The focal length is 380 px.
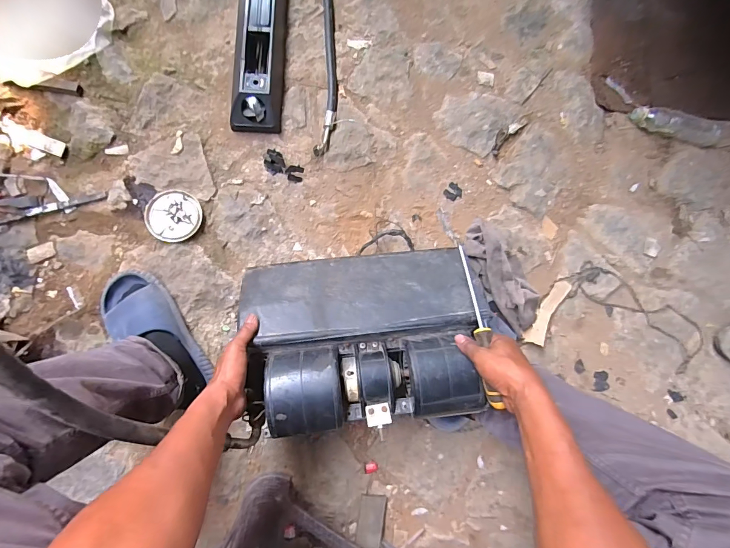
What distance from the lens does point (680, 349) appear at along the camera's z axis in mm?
826

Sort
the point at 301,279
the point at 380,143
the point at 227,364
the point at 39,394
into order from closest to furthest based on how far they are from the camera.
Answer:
1. the point at 39,394
2. the point at 227,364
3. the point at 301,279
4. the point at 380,143

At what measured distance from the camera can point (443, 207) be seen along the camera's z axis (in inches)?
32.73

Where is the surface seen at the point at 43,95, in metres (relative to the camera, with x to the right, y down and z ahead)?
(-0.661, -0.367, 0.772)

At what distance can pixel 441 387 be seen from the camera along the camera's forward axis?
0.529 meters

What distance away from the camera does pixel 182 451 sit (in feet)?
1.228

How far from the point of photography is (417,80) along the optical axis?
33.48 inches

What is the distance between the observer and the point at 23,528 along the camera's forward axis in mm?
278

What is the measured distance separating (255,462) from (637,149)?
1.079m

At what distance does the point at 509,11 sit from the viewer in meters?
0.897

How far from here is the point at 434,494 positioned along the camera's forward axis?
2.391ft

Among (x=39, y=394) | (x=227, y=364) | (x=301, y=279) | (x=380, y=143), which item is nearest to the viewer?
(x=39, y=394)

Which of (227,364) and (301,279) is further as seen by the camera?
(301,279)

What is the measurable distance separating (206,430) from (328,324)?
0.218 meters

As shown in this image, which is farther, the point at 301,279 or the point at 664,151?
the point at 664,151

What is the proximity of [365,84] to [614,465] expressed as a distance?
0.807m

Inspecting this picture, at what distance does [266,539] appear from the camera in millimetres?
521

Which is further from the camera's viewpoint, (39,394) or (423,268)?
(423,268)

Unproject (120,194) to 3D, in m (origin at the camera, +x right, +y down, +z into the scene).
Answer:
(-0.493, -0.160, 0.755)

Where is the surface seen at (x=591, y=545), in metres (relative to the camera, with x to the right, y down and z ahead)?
(0.188, 0.225, 0.311)

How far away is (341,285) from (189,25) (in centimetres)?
68.2

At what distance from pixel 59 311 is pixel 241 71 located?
0.583 m

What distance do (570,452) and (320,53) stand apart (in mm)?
876
